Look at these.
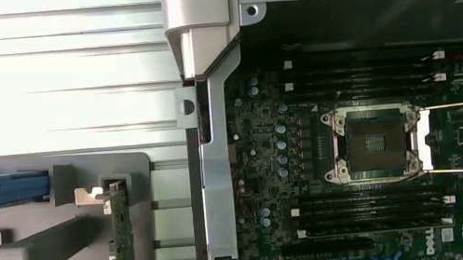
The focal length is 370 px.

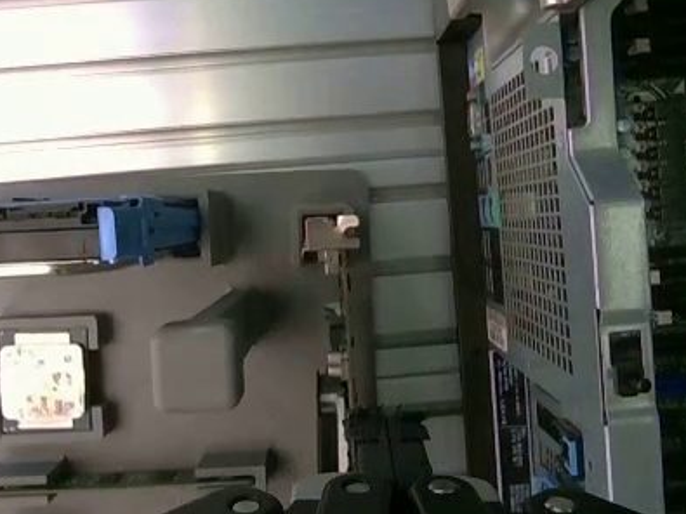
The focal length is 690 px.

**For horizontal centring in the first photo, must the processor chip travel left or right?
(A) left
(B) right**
A

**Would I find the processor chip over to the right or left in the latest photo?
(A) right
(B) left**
B

